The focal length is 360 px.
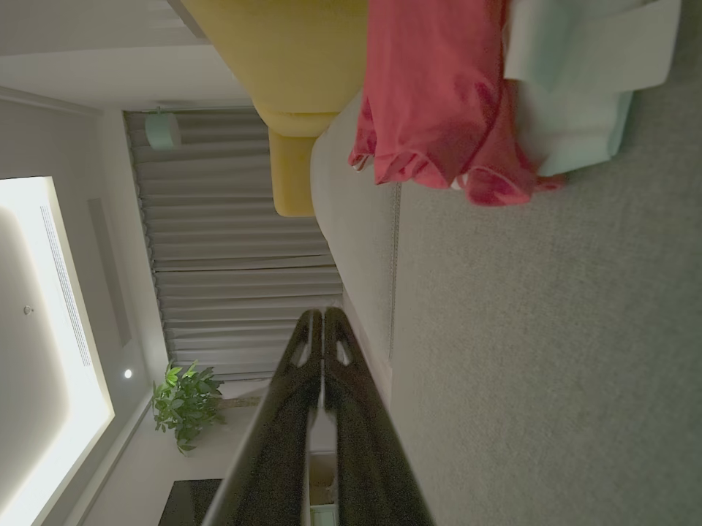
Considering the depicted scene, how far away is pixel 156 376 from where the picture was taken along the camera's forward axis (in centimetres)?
383.2

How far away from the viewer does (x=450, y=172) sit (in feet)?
0.48

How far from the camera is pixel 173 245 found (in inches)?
140.82

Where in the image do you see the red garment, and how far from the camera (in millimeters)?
[436,94], 167 millimeters

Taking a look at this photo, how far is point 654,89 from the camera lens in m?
0.12

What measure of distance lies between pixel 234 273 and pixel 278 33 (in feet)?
11.13

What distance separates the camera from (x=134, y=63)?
1.75 metres

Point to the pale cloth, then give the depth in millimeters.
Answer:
(582, 81), 128 millimeters

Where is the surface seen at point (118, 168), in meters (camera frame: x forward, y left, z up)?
(3.281, 2.187, 0.899)

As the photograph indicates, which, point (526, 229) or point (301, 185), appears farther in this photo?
point (301, 185)

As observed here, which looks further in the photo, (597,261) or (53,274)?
(53,274)

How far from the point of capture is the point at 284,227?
3.70m

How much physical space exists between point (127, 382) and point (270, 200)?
236.9cm

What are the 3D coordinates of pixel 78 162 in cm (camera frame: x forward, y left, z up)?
(290.5, 230.5, 86.1)

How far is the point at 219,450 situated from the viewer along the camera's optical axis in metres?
3.02

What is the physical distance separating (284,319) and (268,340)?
1.033 ft

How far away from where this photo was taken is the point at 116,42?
4.932ft

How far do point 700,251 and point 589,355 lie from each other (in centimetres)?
5.3

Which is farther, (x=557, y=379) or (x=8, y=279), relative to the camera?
(x=8, y=279)
